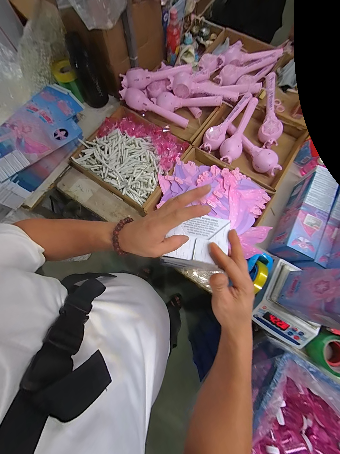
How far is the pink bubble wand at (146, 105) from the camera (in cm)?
69.3
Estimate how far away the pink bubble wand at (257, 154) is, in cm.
65.0
